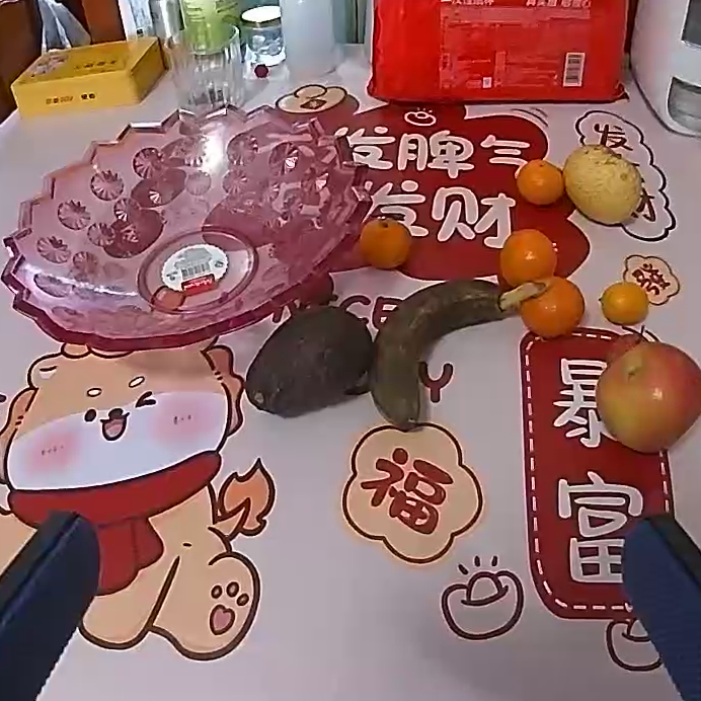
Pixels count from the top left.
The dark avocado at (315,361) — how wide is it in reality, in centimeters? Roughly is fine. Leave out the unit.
6
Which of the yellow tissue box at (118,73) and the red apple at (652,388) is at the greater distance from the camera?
yellow tissue box
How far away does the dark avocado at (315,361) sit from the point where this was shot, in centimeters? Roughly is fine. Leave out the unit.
37
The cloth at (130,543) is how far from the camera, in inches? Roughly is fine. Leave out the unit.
13
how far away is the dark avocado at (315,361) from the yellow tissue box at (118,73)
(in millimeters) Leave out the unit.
503
